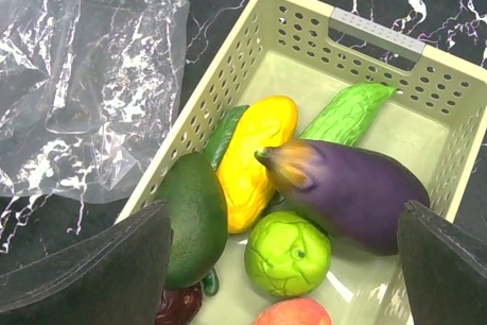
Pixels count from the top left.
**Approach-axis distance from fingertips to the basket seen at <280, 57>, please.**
10.8 inches

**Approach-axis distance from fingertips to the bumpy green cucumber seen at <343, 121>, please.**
7.1 inches

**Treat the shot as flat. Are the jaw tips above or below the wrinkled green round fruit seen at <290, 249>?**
above

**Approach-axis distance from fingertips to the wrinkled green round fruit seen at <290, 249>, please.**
2.9 inches

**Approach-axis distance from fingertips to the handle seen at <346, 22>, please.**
9.2 inches

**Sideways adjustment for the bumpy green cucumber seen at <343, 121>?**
right: 1.9 inches

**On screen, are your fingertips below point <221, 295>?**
no

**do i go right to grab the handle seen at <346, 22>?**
yes

